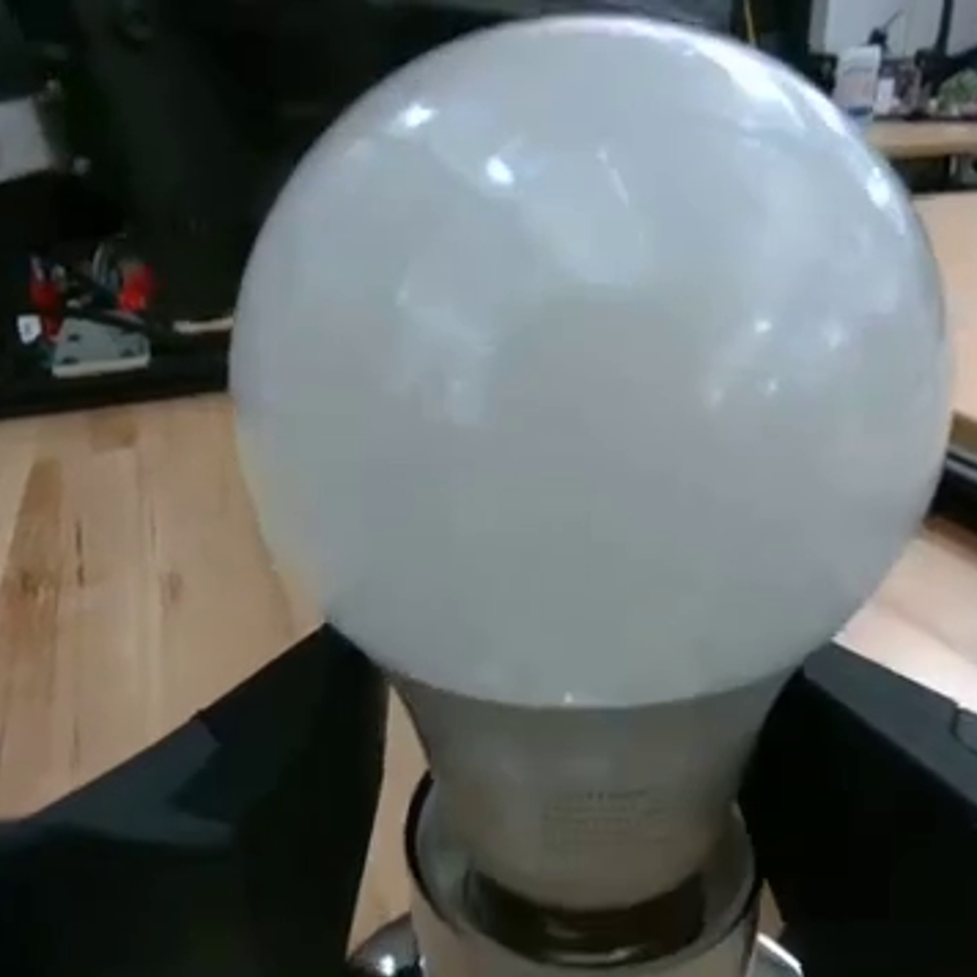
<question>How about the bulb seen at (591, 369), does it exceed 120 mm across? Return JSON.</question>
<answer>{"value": false}</answer>
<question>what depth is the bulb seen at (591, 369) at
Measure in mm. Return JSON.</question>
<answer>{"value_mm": 58}</answer>
